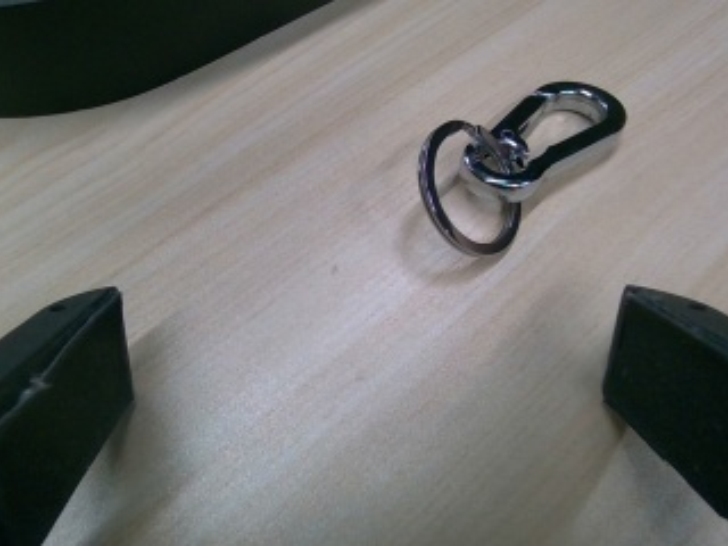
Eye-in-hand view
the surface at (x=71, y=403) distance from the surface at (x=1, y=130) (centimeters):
9
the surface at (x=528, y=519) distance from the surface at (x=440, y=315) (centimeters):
4
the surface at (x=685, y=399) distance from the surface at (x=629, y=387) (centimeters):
1
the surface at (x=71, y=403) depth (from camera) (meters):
0.06
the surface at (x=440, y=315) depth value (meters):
0.11
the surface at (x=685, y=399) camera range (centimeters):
7
